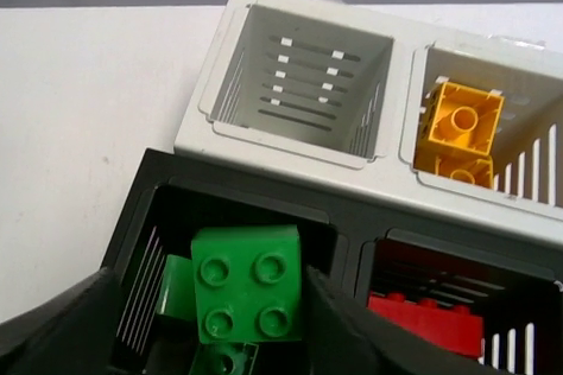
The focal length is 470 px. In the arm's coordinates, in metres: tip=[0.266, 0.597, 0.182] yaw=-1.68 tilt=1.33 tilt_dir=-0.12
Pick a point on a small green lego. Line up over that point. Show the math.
Small green lego: pixel (176, 302)
Where the gripper would land: (211, 280)
Gap right in the image ≈ -0.016 m
Gap up in the image ≈ 0.018 m, ignoring height (the point only appears below the landing spot because of the viewpoint)
Image right, in the arm's axes = (cos(yaw), sin(yaw)) = (cos(-1.68), sin(-1.68)) = (-0.109, -0.994)
Image up, in the arm's axes = (-sin(yaw), cos(yaw)) = (0.994, -0.109)
Move = gap right · image right + gap up · image up = -0.016 · (-0.109, -0.994) + 0.018 · (0.994, -0.109) = (0.020, 0.014) m
Goal = tip + move = (0.266, 0.597) + (0.020, 0.014) = (0.286, 0.611) m
Length of the move = √(0.020² + 0.014²) = 0.024 m
Lined up before the move (within 0.02 m)? 0.024 ≥ 0.02, so no
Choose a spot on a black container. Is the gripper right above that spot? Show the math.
Black container: pixel (527, 287)
Where the gripper would land: (211, 280)
Gap right in the image ≈ 0.131 m
Gap up in the image ≈ 0.012 m
Image right, in the arm's axes = (cos(yaw), sin(yaw)) = (cos(-1.68), sin(-1.68)) = (-0.109, -0.994)
Image up, in the arm's axes = (-sin(yaw), cos(yaw)) = (0.994, -0.109)
Move = gap right · image right + gap up · image up = 0.131 · (-0.109, -0.994) + 0.012 · (0.994, -0.109) = (-0.002, -0.132) m
Goal = tip + move = (0.266, 0.597) + (-0.002, -0.132) = (0.264, 0.465) m
Length of the move = √((-0.002)² + (-0.132)²) = 0.132 m
Lined up (within 0.02 m)? 0.132 ≥ 0.02, so no
